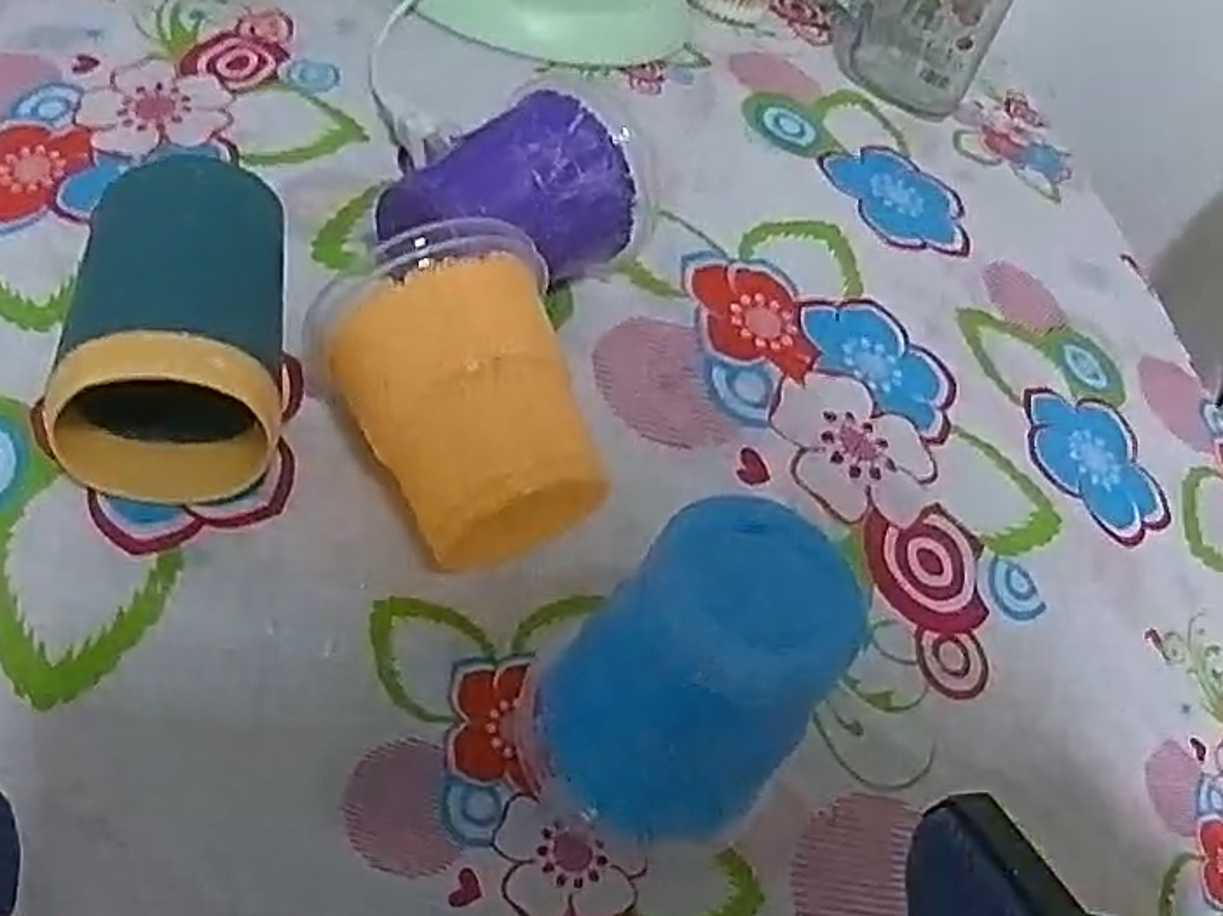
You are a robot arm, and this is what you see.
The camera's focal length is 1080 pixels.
After releasing the dark teal cup at column 177, row 332, which way in the camera image should the wrist move to get to the blue cup at column 695, row 690, right or left? Right.
If someone at the camera is told to take the rightmost of the two, which do they pick, the purple cup at column 526, row 178 or the dark teal cup at column 177, row 332? The purple cup.
Between the blue cup at column 695, row 690 and the orange cup at column 475, row 400, which would max() with key set to pixel x return, the blue cup at column 695, row 690 or the orange cup at column 475, row 400? The blue cup.
